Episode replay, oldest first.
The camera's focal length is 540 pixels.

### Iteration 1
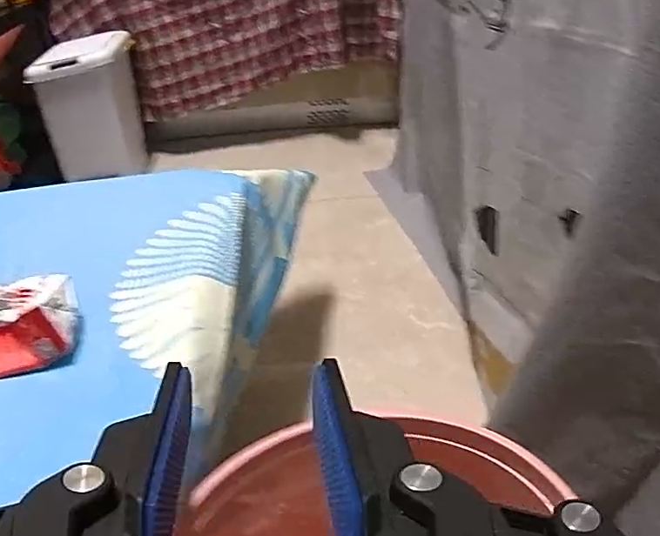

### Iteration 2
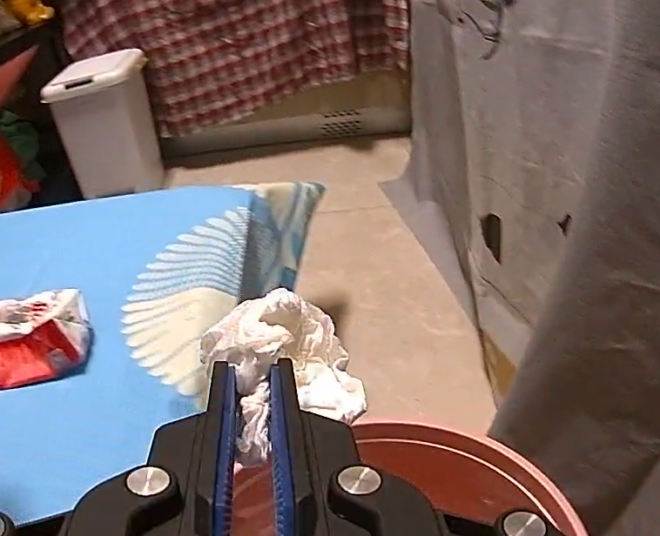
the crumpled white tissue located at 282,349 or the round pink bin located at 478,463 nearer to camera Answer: crumpled white tissue
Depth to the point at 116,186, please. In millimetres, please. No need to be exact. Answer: 1124
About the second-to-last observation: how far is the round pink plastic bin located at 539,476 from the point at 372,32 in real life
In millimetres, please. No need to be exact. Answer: 1085
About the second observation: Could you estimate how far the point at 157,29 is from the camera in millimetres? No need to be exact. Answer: 1098
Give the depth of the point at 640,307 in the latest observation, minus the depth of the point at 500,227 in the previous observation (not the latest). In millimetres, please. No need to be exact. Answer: -286
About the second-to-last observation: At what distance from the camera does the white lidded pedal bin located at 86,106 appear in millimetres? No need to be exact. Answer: 979
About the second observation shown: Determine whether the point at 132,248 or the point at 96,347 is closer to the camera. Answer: point at 96,347
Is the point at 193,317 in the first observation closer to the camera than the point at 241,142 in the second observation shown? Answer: Yes.
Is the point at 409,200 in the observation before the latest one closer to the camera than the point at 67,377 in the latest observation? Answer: No.
